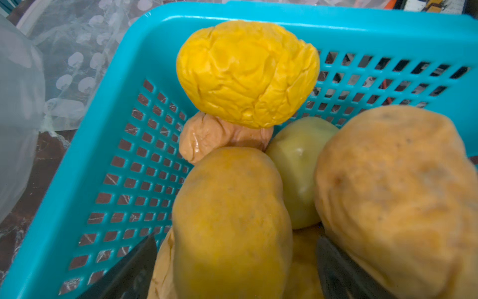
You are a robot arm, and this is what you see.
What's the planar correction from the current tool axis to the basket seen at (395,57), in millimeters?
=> 99 mm to the right / 88 mm up
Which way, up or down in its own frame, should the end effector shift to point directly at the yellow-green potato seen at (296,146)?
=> up
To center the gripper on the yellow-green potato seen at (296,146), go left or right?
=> right
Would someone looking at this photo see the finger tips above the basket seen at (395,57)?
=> no
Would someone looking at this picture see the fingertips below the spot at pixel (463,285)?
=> no
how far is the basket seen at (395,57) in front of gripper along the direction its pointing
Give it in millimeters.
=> 55 mm
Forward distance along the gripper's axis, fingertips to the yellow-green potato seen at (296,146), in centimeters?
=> 5.4 cm
